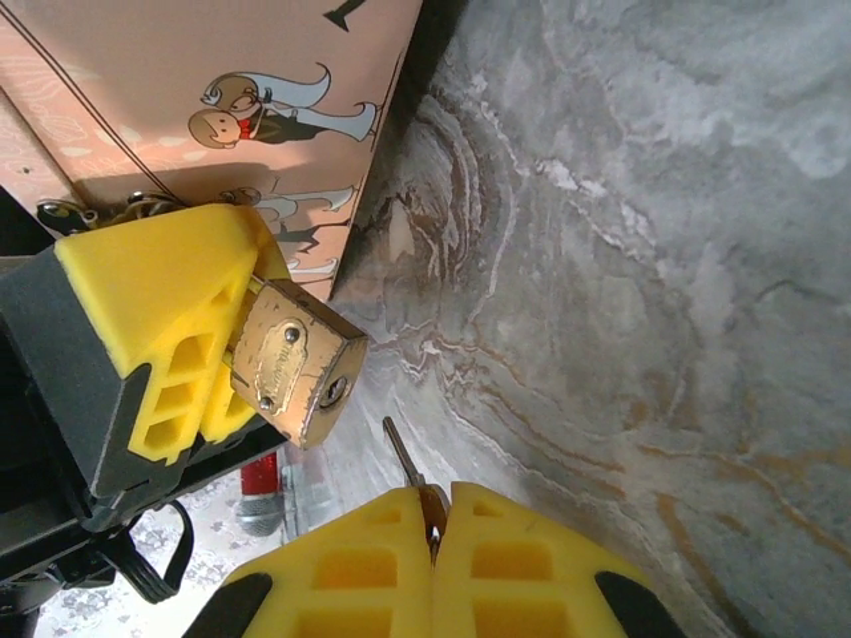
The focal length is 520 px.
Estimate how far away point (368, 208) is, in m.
0.18
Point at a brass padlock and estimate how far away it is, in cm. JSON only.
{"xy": [299, 362], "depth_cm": 10.2}
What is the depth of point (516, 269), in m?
0.09
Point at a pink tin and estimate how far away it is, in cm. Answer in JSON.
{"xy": [200, 80], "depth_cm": 9.0}
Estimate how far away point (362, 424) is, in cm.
21.2
